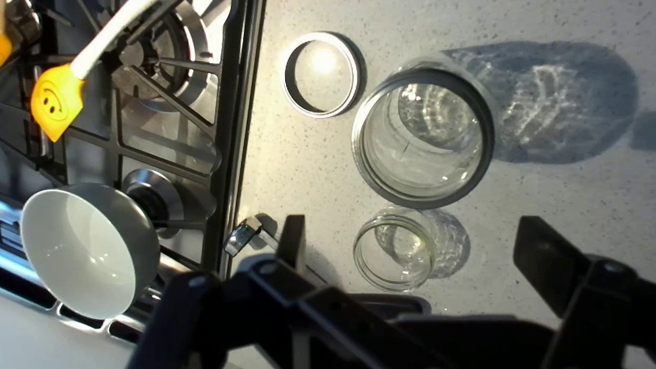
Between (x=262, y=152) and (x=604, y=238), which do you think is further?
(x=262, y=152)

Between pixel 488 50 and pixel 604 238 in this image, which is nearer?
pixel 488 50

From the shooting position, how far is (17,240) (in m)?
0.640

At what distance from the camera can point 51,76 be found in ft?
1.563

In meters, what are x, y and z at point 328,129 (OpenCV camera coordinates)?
(0.000, -0.062, 0.442)

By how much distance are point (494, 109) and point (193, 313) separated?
360 mm

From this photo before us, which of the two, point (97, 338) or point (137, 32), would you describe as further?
point (97, 338)

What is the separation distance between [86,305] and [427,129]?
0.488 metres

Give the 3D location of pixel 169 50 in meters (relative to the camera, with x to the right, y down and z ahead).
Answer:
(-0.185, -0.156, 0.462)

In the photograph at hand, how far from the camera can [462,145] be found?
1.294 feet

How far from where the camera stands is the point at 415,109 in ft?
1.316

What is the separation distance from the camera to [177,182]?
0.567 meters

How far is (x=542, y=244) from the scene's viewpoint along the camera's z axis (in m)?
0.137

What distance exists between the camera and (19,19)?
1.474 ft

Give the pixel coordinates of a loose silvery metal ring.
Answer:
(355, 75)

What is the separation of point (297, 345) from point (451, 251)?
38.2cm

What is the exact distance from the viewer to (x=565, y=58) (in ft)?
1.135

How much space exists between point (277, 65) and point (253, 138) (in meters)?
0.093
